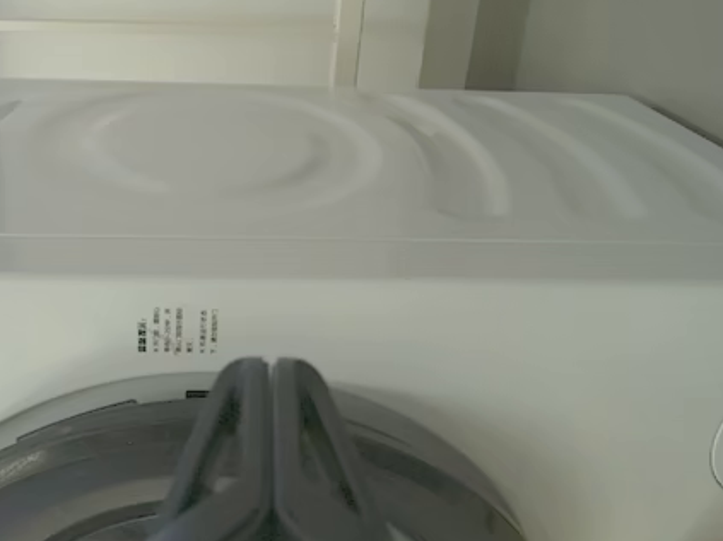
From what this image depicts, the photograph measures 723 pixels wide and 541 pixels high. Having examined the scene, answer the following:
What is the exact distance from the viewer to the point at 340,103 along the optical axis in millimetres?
698

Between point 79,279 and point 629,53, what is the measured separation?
2.142 ft

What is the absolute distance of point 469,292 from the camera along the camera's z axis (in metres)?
0.46

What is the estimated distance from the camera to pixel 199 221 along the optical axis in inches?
19.16

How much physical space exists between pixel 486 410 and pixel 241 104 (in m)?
0.32

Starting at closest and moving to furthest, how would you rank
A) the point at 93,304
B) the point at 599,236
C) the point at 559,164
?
the point at 93,304 → the point at 599,236 → the point at 559,164

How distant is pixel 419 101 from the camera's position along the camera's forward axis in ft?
2.35

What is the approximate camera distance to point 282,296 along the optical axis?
1.461 ft

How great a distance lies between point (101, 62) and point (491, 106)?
583 mm

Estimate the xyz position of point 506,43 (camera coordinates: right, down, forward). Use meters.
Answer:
(0.173, -0.277, 1.045)

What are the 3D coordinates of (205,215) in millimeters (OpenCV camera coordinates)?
(-93, -33, 491)

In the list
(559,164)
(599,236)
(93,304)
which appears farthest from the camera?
(559,164)

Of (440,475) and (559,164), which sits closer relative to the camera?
(440,475)

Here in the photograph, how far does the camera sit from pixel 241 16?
1.07 meters

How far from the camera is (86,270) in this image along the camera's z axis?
1.403 feet

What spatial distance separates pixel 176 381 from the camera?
0.45m

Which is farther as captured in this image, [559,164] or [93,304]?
[559,164]

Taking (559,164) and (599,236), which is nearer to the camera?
(599,236)

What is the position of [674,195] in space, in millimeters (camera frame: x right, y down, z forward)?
(203, -50, 584)

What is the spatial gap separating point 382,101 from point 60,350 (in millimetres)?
372

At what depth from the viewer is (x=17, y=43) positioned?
40.71 inches

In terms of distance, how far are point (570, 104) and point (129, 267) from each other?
44.8cm

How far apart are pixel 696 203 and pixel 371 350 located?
0.825 feet
